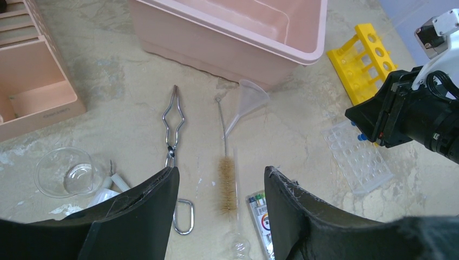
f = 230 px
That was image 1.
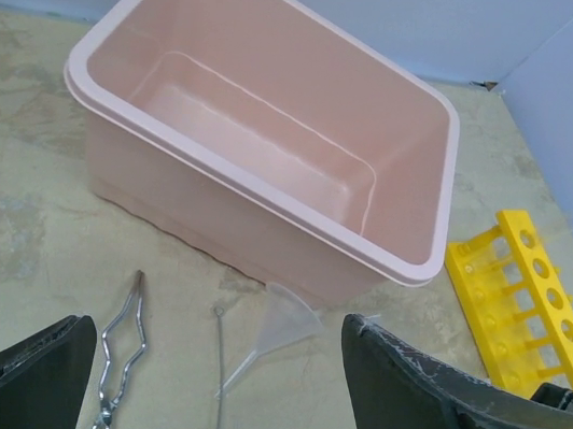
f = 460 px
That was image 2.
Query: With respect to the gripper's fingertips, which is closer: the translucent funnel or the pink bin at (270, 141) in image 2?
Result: the translucent funnel
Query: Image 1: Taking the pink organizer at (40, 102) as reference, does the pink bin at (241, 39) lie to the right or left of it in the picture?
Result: right
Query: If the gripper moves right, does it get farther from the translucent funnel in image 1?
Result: nope
